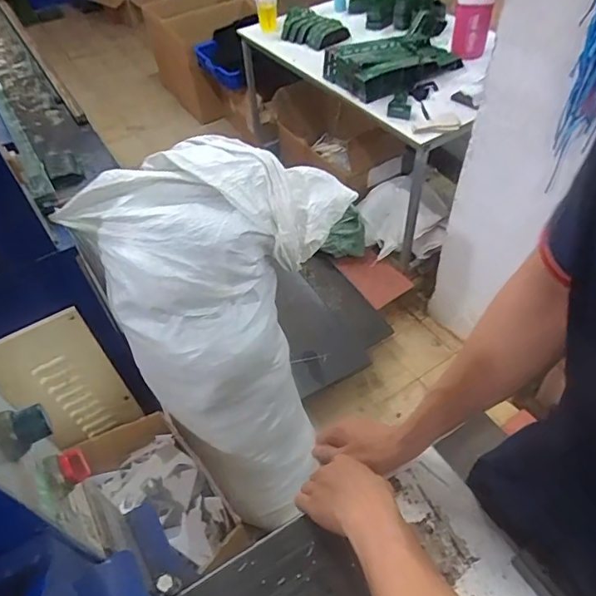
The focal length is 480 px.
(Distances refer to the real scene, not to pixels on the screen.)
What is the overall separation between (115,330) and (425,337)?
1188mm

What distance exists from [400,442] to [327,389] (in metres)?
1.106

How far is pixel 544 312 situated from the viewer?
0.452 metres

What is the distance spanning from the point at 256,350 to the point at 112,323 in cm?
34.6

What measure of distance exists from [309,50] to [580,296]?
6.748 ft

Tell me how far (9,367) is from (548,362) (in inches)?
39.35

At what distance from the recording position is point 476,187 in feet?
4.439

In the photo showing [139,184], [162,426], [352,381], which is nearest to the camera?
[139,184]

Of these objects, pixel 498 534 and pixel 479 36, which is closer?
pixel 498 534

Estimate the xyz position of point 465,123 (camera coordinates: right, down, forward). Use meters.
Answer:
(0.533, -0.553, 1.549)

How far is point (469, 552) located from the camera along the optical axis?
0.540 metres

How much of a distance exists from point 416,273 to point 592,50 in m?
1.105

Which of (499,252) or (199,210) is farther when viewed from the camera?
(499,252)

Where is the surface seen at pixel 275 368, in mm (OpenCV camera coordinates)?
(-54, 171, 1170)

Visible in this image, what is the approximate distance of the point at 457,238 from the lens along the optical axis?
1470 mm

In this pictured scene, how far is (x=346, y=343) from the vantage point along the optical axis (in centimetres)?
177.6

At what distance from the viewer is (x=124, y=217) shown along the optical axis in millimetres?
927

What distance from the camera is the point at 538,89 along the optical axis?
3.827ft

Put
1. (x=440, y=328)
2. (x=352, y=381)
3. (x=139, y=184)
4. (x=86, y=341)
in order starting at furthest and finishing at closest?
(x=440, y=328) > (x=352, y=381) > (x=86, y=341) > (x=139, y=184)

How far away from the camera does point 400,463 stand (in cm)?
58.8

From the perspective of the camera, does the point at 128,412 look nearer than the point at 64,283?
No

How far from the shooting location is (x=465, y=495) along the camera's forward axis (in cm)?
57.8

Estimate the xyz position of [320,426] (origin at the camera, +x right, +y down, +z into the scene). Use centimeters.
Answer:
(7.5, 42.4, 159.5)
